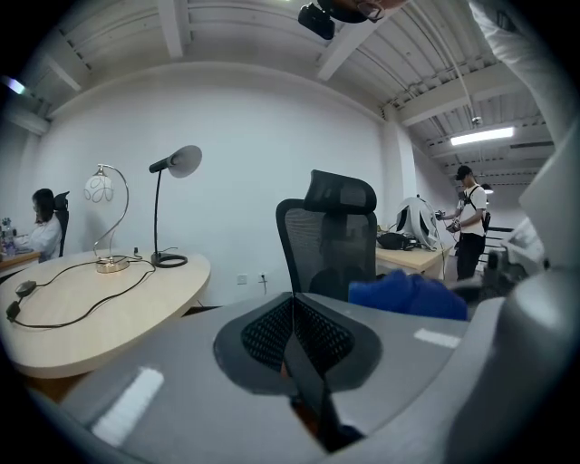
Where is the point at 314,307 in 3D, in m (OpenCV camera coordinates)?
(0.015, 0.051, 0.083)

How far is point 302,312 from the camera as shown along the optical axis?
3.65 inches

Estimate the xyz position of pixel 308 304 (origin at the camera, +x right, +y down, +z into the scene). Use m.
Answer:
(0.013, 0.052, 0.090)

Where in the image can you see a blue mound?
[408, 294]

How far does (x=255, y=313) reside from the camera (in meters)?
0.075

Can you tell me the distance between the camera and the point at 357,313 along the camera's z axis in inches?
2.81

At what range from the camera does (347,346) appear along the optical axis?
0.177 ft

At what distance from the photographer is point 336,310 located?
0.254 feet

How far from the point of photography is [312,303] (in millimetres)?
90

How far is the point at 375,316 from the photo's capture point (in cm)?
6.4

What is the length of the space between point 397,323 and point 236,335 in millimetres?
83

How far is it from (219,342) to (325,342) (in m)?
0.060

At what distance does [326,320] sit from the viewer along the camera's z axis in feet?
0.232
